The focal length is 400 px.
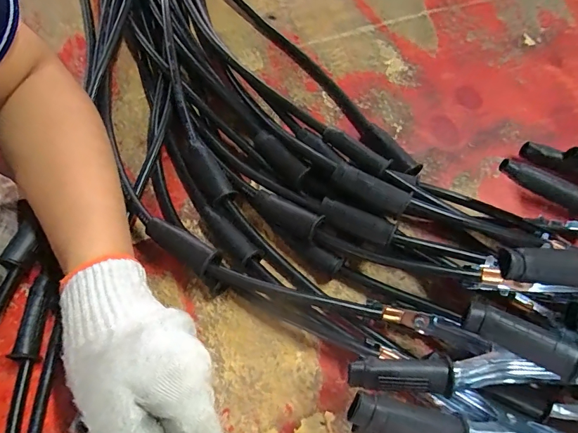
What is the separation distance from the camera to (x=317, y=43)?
421mm

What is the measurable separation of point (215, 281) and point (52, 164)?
0.136m

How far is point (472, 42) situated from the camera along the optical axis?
0.435 m

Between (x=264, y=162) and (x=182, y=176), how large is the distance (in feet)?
0.245

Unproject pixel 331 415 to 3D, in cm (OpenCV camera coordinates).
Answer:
(3.0, 14.2, 28.5)

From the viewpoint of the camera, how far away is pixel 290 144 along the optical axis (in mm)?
337

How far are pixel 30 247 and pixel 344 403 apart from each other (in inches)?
10.37

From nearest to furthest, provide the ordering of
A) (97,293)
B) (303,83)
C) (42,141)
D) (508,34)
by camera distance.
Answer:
(97,293)
(42,141)
(303,83)
(508,34)

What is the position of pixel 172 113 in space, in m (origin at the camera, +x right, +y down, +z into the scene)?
(-0.105, -0.093, 0.361)

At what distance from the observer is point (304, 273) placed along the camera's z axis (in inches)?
12.75

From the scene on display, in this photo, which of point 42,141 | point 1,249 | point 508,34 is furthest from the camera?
point 508,34

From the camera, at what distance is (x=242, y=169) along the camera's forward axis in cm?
34.0

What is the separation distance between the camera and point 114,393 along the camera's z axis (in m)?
0.194

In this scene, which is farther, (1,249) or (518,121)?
(518,121)

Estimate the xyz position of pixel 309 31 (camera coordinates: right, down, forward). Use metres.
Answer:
(0.022, -0.200, 0.430)

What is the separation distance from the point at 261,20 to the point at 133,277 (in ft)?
1.039

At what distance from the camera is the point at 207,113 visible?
1.198ft

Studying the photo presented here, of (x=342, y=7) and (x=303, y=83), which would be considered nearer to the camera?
(x=303, y=83)

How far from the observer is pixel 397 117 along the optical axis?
15.24 inches

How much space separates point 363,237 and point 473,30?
29.7 centimetres

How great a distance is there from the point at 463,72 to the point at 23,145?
1.332 feet

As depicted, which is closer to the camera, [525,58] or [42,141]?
[42,141]

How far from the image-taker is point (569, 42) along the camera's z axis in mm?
441
